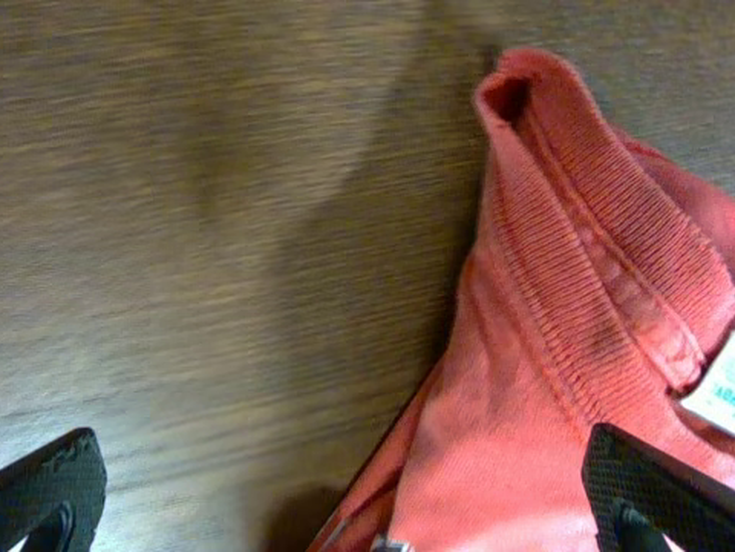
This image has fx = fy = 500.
Quick one: depth of the surface at column 714, row 101 in m? Round it. 0.15
Does the surface at column 69, row 499 or the surface at column 584, row 55 sit farther from the camera? surface at column 584, row 55
How far from the camera would you say the surface at column 296, row 308 is in m? Round it. 0.14
Tell me the distance from the viewpoint to the surface at column 689, row 95. Report lengths in m. Round it. 0.15
Using depth, how far is the surface at column 689, row 95 from the surface at column 584, row 55 in m? Round it. 0.04
Estimate how far from the lens the surface at column 319, row 499 is. Report lengths in m. Round it. 0.17
From this vantage point, how far off is the surface at column 683, row 387 in m? Round it. 0.13
